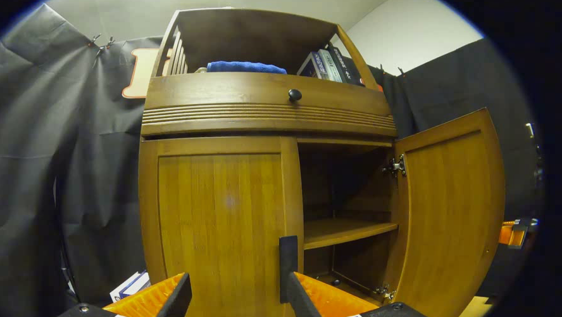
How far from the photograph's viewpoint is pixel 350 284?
1.815 ft

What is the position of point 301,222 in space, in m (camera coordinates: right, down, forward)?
(0.037, 0.119, 0.323)

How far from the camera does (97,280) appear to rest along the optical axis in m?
0.341

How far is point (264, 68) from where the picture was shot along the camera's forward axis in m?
0.407

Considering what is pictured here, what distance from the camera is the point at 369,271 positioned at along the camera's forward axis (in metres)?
0.484

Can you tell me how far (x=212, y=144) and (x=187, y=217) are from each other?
0.137 meters

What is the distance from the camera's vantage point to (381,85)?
1.092 meters

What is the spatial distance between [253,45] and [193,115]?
55.9 centimetres

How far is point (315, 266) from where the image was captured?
2.275 feet

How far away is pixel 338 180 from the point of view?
2.332 feet

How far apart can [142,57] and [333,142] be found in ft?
2.858

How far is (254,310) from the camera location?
259 millimetres

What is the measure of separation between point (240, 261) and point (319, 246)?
146 mm

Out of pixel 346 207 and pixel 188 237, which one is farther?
pixel 346 207

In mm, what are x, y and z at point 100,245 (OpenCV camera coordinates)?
(-592, 318, 410)

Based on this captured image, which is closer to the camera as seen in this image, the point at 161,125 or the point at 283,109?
the point at 161,125

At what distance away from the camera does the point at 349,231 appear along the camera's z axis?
0.412 meters

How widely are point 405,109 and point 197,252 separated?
1.374 meters

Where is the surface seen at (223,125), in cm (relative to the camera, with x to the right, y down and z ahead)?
(-9.1, -6.2, 31.7)

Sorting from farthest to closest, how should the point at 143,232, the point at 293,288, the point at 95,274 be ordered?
1. the point at 95,274
2. the point at 143,232
3. the point at 293,288

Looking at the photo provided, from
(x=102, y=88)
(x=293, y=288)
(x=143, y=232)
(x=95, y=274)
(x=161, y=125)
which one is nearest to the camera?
(x=293, y=288)

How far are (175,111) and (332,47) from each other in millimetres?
613

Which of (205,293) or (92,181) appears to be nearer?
(205,293)
